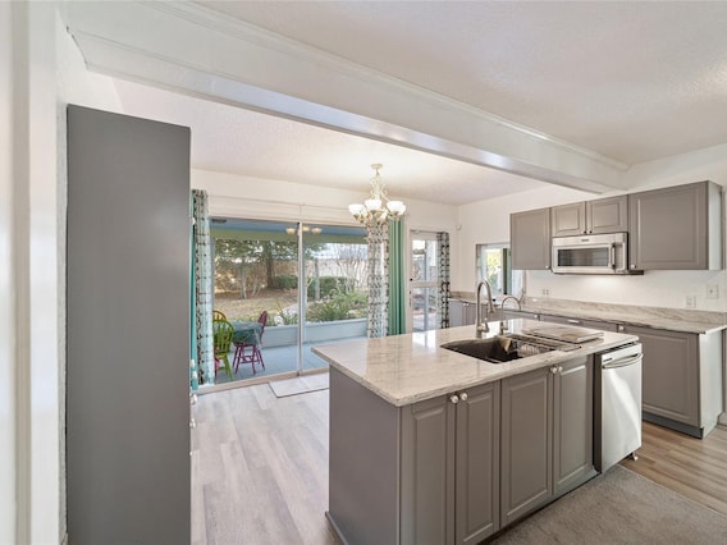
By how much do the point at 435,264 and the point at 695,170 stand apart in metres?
3.46

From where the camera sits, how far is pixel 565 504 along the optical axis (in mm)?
2023

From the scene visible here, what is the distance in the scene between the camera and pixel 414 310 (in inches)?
220

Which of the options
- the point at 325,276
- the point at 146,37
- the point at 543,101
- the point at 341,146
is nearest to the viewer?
the point at 146,37

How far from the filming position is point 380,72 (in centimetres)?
193

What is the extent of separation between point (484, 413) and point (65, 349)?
1.78m

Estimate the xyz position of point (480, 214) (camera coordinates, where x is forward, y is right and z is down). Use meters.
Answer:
(5.51, 1.99, -0.98)

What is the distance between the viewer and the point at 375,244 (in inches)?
199

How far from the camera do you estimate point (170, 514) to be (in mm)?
1322

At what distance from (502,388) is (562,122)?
2.16m

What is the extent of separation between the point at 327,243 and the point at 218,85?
340 centimetres

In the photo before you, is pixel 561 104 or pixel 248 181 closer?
pixel 561 104

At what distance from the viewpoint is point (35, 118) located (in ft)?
1.98

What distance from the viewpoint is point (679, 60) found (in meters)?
1.81

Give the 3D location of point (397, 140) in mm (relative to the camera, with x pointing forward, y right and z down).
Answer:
(2219, 233, -896)

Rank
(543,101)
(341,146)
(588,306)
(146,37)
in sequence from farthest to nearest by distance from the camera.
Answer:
(588,306) > (341,146) > (543,101) > (146,37)

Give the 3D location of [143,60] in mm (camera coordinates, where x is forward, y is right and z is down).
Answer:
(1465, -964, -931)

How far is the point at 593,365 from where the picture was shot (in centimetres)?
220

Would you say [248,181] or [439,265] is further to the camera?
[439,265]

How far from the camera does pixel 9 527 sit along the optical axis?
501 millimetres

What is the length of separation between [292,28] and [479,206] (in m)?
4.55

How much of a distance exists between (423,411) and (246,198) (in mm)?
3538

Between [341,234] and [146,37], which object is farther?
[341,234]
